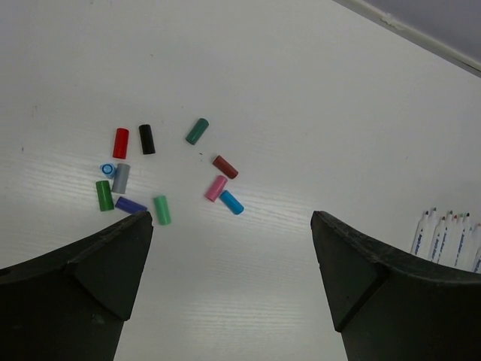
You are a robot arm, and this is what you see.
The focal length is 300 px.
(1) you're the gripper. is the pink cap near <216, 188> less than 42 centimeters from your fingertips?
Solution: yes
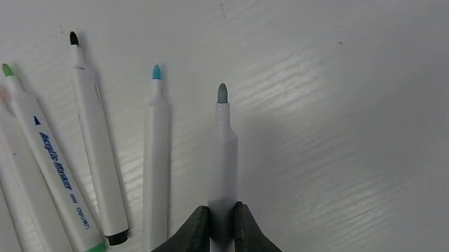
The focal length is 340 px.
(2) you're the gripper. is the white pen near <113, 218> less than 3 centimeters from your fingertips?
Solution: no
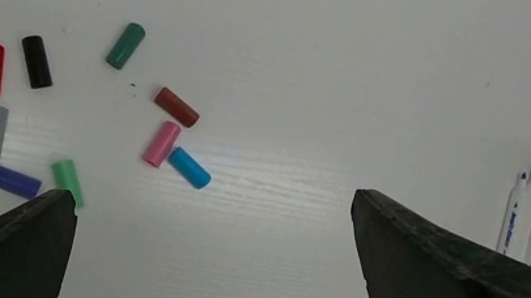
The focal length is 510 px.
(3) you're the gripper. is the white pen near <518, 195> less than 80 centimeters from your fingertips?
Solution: yes
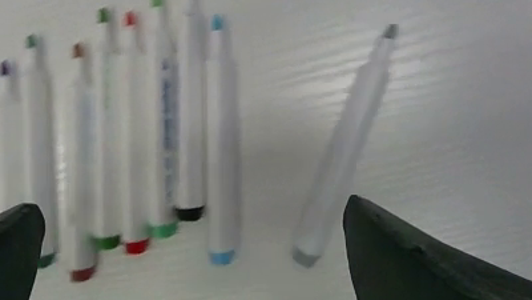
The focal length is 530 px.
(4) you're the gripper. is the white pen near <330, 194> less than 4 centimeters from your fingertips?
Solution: no
